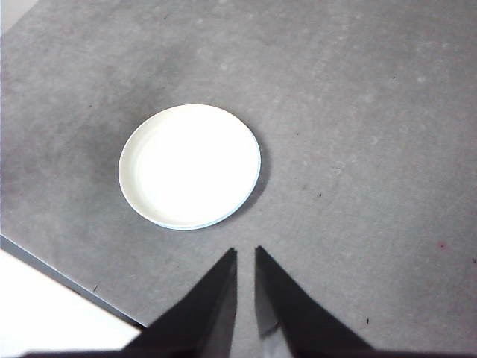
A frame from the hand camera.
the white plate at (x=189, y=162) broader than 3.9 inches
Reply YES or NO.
YES.
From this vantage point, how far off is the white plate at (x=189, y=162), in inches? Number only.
20.0
